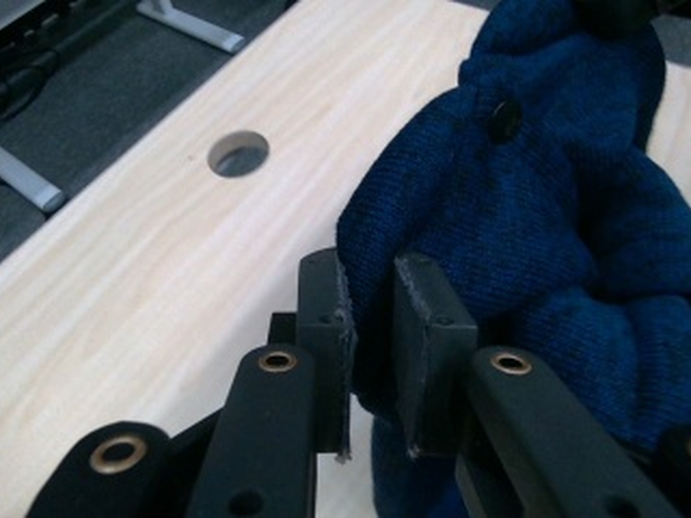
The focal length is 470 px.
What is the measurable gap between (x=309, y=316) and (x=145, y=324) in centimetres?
25.1

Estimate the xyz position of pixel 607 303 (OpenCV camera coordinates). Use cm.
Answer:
(6.9, 1.2, 12.6)

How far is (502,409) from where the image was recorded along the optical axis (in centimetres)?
6.2

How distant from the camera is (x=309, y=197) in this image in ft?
1.106

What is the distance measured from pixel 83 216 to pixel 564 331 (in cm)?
35.4

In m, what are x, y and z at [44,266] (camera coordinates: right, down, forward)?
(-0.219, 0.005, 0.327)

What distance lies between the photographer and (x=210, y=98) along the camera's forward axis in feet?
1.323

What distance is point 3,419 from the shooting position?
0.271m

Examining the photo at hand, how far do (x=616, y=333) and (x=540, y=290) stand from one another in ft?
0.055

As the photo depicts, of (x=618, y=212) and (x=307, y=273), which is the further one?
(x=618, y=212)

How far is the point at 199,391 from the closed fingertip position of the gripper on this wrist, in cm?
19.6

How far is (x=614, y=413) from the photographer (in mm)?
91

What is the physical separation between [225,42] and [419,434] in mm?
1751

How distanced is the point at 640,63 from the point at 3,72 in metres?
2.111

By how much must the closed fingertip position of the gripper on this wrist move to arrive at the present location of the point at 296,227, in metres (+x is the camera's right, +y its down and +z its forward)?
(-0.039, -0.028, 0.212)

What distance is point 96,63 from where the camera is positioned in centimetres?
162.4

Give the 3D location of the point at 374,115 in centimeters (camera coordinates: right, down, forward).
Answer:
(2.3, -11.4, 37.3)

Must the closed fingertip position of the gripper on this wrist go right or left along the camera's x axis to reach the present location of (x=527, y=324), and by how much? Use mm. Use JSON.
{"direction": "right", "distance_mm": 33}

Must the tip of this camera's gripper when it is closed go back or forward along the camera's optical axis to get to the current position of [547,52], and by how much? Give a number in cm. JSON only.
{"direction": "forward", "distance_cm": 2.7}

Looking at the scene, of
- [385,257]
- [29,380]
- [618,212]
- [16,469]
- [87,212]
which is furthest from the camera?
[87,212]

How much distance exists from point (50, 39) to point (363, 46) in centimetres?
185.2

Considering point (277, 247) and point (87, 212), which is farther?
point (87, 212)

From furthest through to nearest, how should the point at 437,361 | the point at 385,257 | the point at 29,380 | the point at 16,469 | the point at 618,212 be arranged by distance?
the point at 29,380, the point at 16,469, the point at 618,212, the point at 385,257, the point at 437,361

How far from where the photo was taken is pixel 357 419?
0.258m

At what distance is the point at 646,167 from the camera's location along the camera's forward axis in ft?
0.436

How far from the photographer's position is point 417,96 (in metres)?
0.380

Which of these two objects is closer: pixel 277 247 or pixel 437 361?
pixel 437 361
